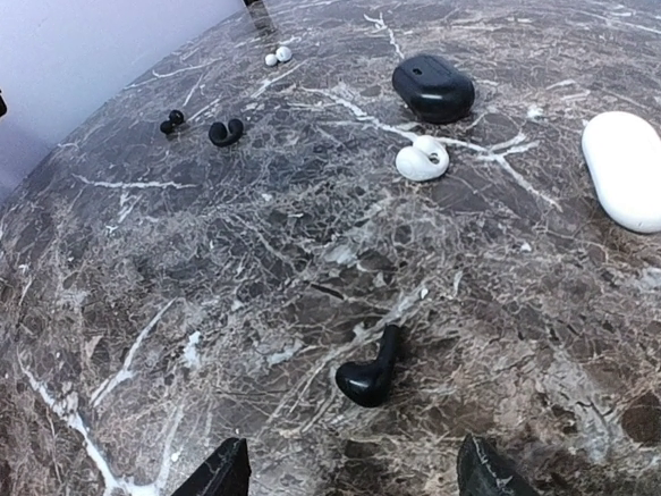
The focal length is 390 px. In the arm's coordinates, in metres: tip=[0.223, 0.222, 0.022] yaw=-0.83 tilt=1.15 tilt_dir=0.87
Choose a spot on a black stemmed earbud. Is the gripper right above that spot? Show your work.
Black stemmed earbud: at (370, 375)
Where the gripper would land: (371, 470)
Offset right in the picture ≈ 0.003 m
Offset up in the picture ≈ 0.027 m
Picture right, in the arm's axes = (cos(yaw), sin(yaw)) = (cos(-0.83), sin(-0.83)) = (0.675, -0.738)
Picture up, in the arm's axes = (-sin(yaw), cos(yaw)) = (0.738, 0.675)
Move = offset right × picture right + offset up × picture up = 0.003 × (0.675, -0.738) + 0.027 × (0.738, 0.675) = (0.022, 0.016) m
New position = tip + move = (0.223, 0.222) + (0.022, 0.016) = (0.245, 0.238) m
Length of the move = √(0.022² + 0.016²) = 0.027 m
Lined up (within 0.02 m)? 0.027 ≥ 0.02, so no
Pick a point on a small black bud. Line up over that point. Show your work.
Small black bud: at (171, 120)
Where the gripper would land: (371, 470)
Offset right in the picture ≈ -0.185 m
Offset up in the picture ≈ 0.294 m
Picture right, in the arm's axes = (cos(yaw), sin(yaw)) = (cos(-0.83), sin(-0.83)) = (0.675, -0.738)
Picture up, in the arm's axes = (-sin(yaw), cos(yaw)) = (0.738, 0.675)
Move = offset right × picture right + offset up × picture up = -0.185 × (0.675, -0.738) + 0.294 × (0.738, 0.675) = (0.092, 0.335) m
New position = tip + move = (0.223, 0.222) + (0.092, 0.335) = (0.315, 0.557) m
Length of the move = √(0.092² + 0.335²) = 0.347 m
Lined up before moving (within 0.02 m)? 0.347 ≥ 0.02, so no
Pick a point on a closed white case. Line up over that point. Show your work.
Closed white case: at (630, 170)
Where the gripper would land: (371, 470)
Offset right in the picture ≈ 0.113 m
Offset up in the picture ≈ 0.085 m
Picture right, in the arm's axes = (cos(yaw), sin(yaw)) = (cos(-0.83), sin(-0.83)) = (0.675, -0.738)
Picture up, in the arm's axes = (-sin(yaw), cos(yaw)) = (0.738, 0.675)
Move = offset right × picture right + offset up × picture up = 0.113 × (0.675, -0.738) + 0.085 × (0.738, 0.675) = (0.139, -0.026) m
New position = tip + move = (0.223, 0.222) + (0.139, -0.026) = (0.362, 0.196) m
Length of the move = √(0.139² + (-0.026)²) = 0.141 m
Lined up before moving (within 0.02 m)? 0.141 ≥ 0.02, so no
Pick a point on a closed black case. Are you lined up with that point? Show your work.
Closed black case: at (433, 86)
Where the gripper would land: (371, 470)
Offset right in the picture ≈ 0.047 m
Offset up in the picture ≈ 0.178 m
Picture right, in the arm's axes = (cos(yaw), sin(yaw)) = (cos(-0.83), sin(-0.83)) = (0.675, -0.738)
Picture up, in the arm's axes = (-sin(yaw), cos(yaw)) = (0.738, 0.675)
Move = offset right × picture right + offset up × picture up = 0.047 × (0.675, -0.738) + 0.178 × (0.738, 0.675) = (0.163, 0.085) m
New position = tip + move = (0.223, 0.222) + (0.163, 0.085) = (0.386, 0.307) m
Length of the move = √(0.163² + 0.085²) = 0.184 m
Lined up (within 0.02 m)? 0.184 ≥ 0.02, so no
